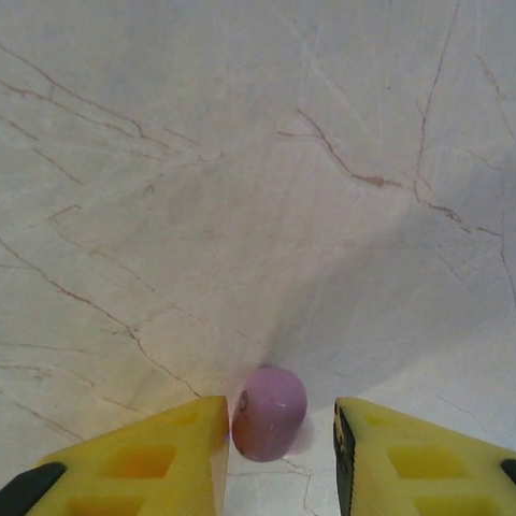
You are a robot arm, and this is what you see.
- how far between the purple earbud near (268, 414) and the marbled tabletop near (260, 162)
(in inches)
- 2 inches
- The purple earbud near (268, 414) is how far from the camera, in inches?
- 4 inches
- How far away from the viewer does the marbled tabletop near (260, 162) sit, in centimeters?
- 7 centimeters
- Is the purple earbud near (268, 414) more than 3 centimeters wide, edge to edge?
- Nope
